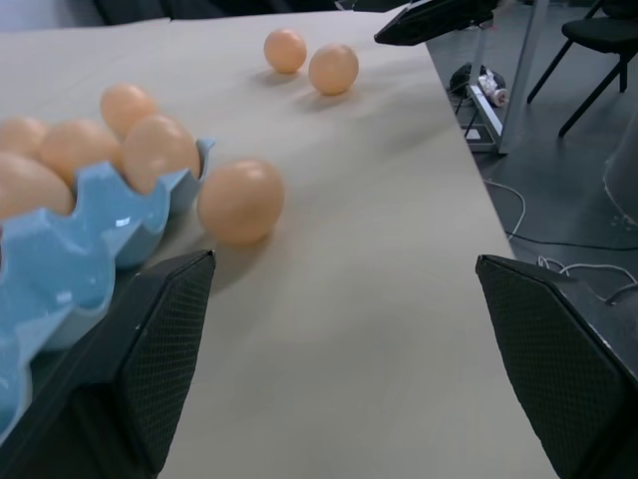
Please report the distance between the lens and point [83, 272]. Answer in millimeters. 182 millimeters
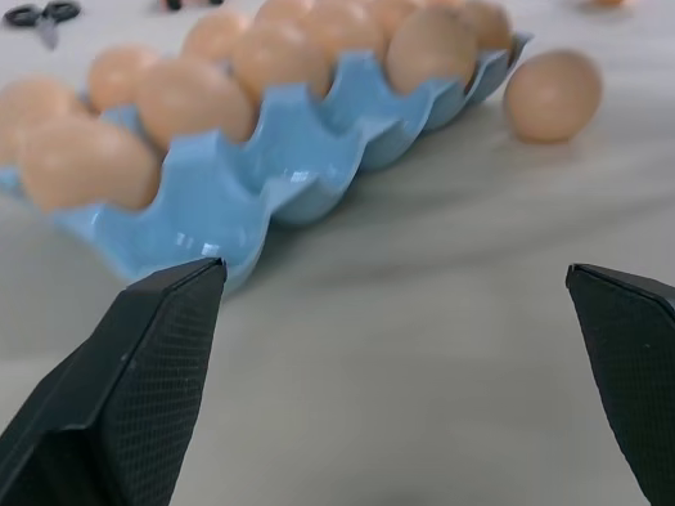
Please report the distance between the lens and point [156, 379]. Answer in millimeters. 70 millimeters
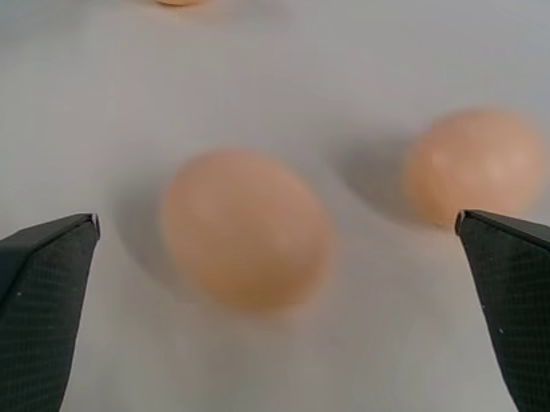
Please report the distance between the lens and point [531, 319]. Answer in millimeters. 81 millimeters
